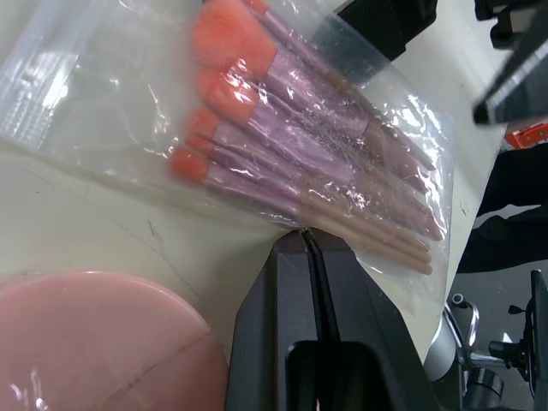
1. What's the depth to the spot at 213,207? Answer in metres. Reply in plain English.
The z-distance from the camera to the spot at 213,207 is 0.088 meters.
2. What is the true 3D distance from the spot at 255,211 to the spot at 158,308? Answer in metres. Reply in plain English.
As the crow flies, the spot at 255,211 to the spot at 158,308 is 0.034 meters.
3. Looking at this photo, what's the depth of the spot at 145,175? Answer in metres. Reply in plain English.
The spot at 145,175 sits 0.086 meters from the camera.
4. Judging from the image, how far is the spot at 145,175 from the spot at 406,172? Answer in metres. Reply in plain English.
The direct distance between the spot at 145,175 and the spot at 406,172 works out to 0.096 meters.
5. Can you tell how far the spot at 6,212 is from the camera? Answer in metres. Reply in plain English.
In camera coordinates, the spot at 6,212 has a depth of 0.069 meters.
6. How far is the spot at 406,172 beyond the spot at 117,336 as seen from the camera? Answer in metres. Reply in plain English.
From the camera, the spot at 406,172 is more distant than the spot at 117,336 by 0.060 meters.
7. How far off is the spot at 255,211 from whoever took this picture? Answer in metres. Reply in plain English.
The distance from the camera to the spot at 255,211 is 0.092 meters.
